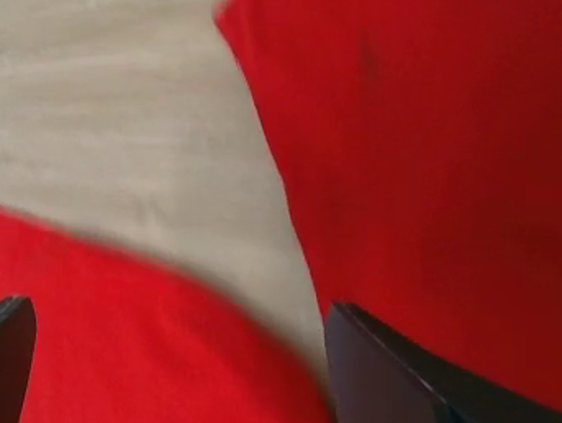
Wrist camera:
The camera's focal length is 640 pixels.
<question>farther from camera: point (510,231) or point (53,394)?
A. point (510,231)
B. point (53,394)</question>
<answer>B</answer>
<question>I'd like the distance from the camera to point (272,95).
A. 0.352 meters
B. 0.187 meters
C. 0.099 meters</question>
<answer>B</answer>
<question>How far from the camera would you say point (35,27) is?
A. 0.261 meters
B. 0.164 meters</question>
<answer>A</answer>
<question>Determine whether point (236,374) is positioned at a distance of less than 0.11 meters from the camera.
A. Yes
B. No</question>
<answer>B</answer>
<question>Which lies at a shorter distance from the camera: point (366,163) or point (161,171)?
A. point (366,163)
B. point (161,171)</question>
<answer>A</answer>
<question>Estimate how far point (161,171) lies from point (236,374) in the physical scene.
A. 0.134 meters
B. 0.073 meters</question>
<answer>B</answer>
